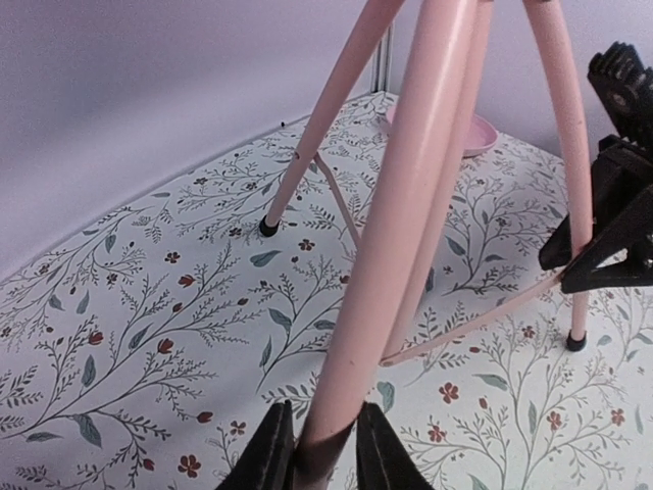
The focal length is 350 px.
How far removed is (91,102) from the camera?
341mm

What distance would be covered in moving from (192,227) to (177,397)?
0.667 feet

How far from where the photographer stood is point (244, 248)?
35.4cm

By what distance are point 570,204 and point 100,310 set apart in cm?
38.2

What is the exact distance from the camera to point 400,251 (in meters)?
0.070

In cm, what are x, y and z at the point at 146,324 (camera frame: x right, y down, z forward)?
(-16.0, 7.5, 28.0)

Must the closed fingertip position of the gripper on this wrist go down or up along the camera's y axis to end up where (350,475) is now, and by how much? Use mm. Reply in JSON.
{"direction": "down", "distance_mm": 104}

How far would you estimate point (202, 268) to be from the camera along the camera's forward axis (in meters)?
0.332

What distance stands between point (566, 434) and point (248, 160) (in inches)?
19.58

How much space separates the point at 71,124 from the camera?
0.332m

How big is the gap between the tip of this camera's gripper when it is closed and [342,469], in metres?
0.145

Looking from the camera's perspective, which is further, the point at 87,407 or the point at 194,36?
the point at 194,36

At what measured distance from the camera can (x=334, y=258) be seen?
345 mm

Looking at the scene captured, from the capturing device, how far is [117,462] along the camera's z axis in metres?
0.186

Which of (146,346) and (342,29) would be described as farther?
(342,29)

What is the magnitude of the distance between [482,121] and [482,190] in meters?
0.206

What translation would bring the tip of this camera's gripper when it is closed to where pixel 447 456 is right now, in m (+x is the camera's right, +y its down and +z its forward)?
(0.086, 0.099, 0.107)

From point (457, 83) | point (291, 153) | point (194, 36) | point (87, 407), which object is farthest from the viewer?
point (291, 153)

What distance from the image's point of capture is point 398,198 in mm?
68

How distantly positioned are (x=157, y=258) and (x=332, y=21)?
1.764 feet

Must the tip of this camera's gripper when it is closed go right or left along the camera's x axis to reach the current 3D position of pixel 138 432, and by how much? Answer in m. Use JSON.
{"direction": "left", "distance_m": 0.138}

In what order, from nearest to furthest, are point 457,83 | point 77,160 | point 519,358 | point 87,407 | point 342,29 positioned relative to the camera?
1. point 457,83
2. point 87,407
3. point 519,358
4. point 77,160
5. point 342,29

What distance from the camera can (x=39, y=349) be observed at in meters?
0.246

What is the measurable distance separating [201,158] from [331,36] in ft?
1.146

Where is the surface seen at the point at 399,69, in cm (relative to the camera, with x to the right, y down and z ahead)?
(17.8, -40.0, 73.7)

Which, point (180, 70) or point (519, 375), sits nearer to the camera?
point (519, 375)

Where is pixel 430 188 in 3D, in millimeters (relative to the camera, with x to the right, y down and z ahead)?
(22, -11, 68)
